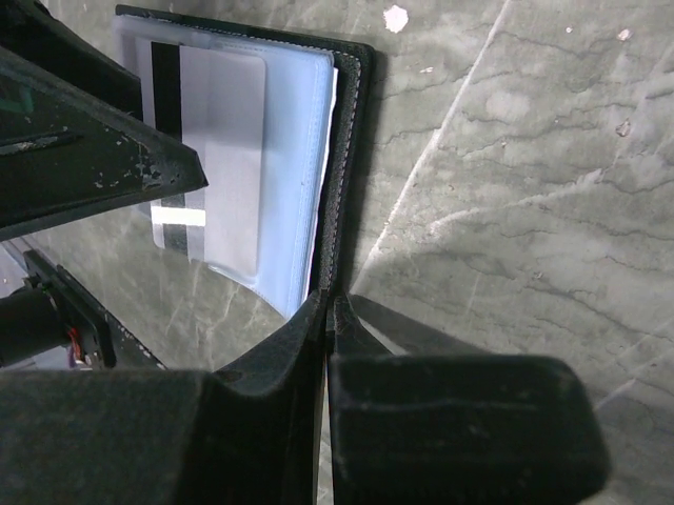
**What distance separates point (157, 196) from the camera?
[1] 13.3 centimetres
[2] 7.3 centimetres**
1

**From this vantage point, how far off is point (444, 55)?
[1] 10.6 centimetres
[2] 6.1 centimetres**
1

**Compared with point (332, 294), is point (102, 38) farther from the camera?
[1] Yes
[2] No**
1

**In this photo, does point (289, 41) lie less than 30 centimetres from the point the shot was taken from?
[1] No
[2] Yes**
2

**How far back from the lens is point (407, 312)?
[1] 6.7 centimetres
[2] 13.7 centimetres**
2

